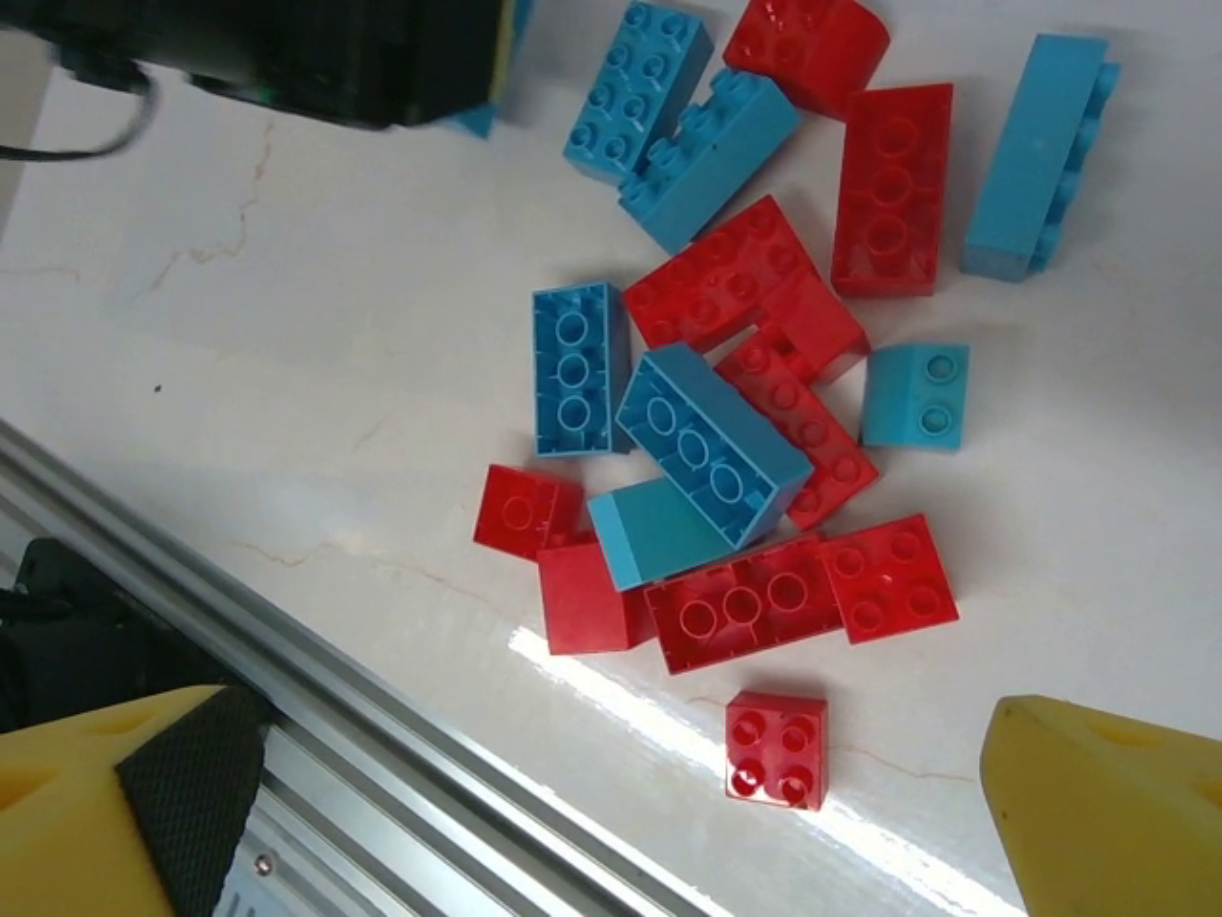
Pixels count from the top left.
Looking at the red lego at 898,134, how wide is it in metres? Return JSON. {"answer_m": 0.033}
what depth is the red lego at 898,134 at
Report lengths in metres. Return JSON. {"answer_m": 0.241}
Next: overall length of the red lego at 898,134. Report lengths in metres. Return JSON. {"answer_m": 0.066}
